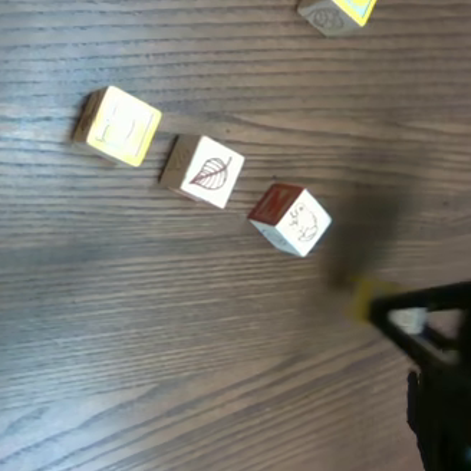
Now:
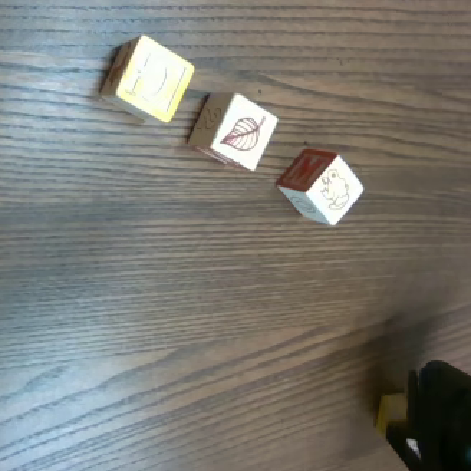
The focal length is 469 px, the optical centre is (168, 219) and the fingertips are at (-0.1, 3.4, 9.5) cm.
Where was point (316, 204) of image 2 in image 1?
[286, 237]
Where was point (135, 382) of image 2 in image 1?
[117, 420]
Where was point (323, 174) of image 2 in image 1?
[291, 207]
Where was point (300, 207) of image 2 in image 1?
[272, 239]
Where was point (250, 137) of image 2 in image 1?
[218, 176]
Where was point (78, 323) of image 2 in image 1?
[58, 364]
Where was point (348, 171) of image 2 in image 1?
[315, 204]
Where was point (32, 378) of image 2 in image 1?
[13, 421]
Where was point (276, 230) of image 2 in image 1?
[250, 262]
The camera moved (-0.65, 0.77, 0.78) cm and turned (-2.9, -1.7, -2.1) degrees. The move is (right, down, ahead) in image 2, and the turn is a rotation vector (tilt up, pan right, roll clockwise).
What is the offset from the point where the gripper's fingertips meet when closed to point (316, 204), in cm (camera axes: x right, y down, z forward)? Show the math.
Match in image 1: (286, 237)
Lens distortion: small
Without the rotation = (286, 237) rotated by (2.9, 1.7, 2.1) degrees = (300, 218)
Parallax in x = 300 - 316 = -16 px
Pixels from centre = 300 - 168 = 132 px
Depth = (focal length * move right - pixels from centre * move ahead) / parallax = (469 * (-0.65) - 132 * 0.78) / (-16) = (-304.85 - 102.96) / (-16) = -407.81 / (-16) = 25.5 cm
Right of the camera = (x - centre x) * depth / focal length = (316 - 168) * 25.5 / 469 = 8.0 cm
Down from the camera = (y - centre y) * depth / focal length = (204 - 219) * 25.5 / 469 = -0.8 cm
Offset = (right, down, depth) - fingertips = (8.0, -0.8, 25.5) - (-0.1, 3.4, 9.5) = (8.1, -4.2, 16.0) cm
If I closed now, would that point be between the fingertips? no
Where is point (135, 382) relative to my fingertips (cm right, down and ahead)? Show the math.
Match in image 1: (117, 420)
Lens distortion: small
Without the rotation = (117, 420) rotated by (2.9, 1.7, 2.1) degrees = (125, 390)
Parallax in x = 125 - 135 = -10 px
Pixels from centre = 125 - 168 = -43 px
Depth = (focal length * move right - pixels from centre * move ahead) / parallax = (469 * (-0.65) - (-43) * 0.78) / (-10) = (-304.85 - (-33.54)) / (-10) = -271.31 / (-10) = 27.1 cm
Right of the camera = (x - centre x) * depth / focal length = (135 - 168) * 27.1 / 469 = -1.9 cm
Down from the camera = (y - centre y) * depth / focal length = (382 - 219) * 27.1 / 469 = 9.4 cm
Offset = (right, down, depth) - fingertips = (-1.9, 9.4, 27.1) - (-0.1, 3.4, 9.5) = (-1.8, 6.0, 17.6) cm
If I closed now, would that point be between the fingertips? no
